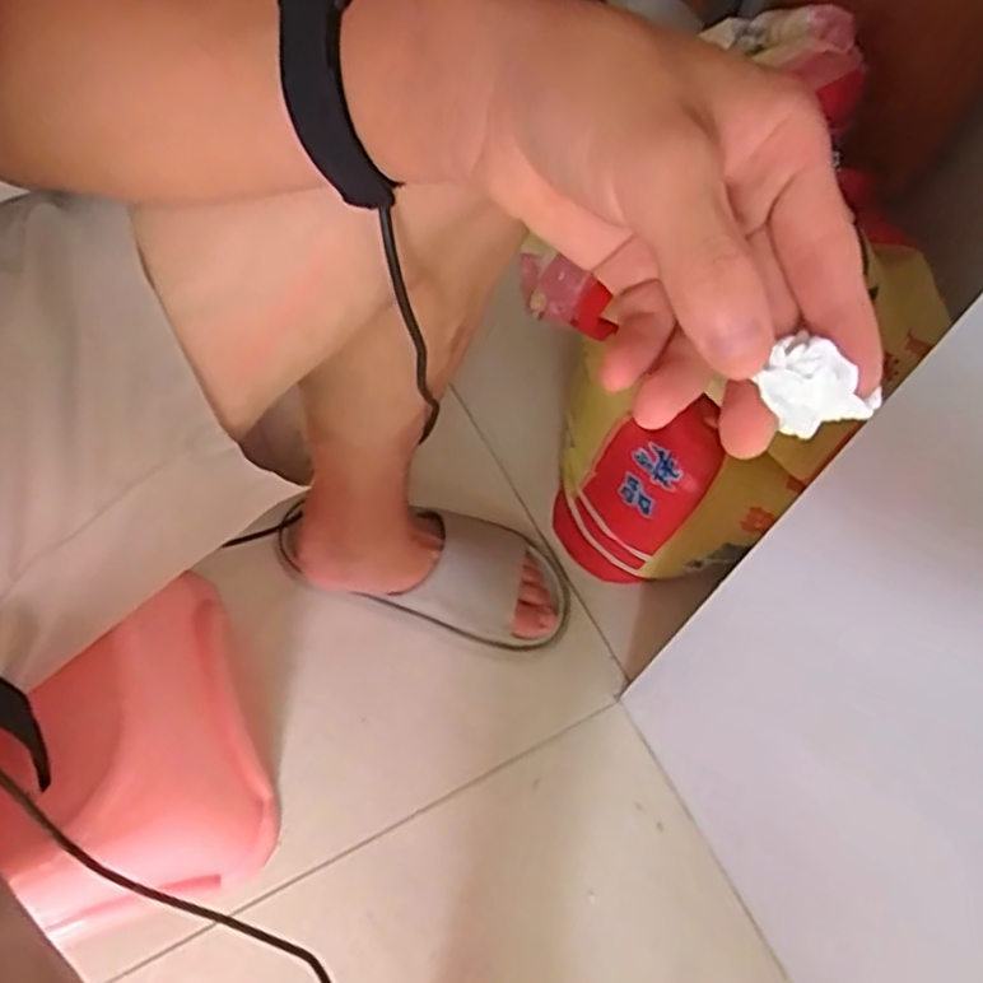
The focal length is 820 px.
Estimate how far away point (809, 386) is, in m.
0.218
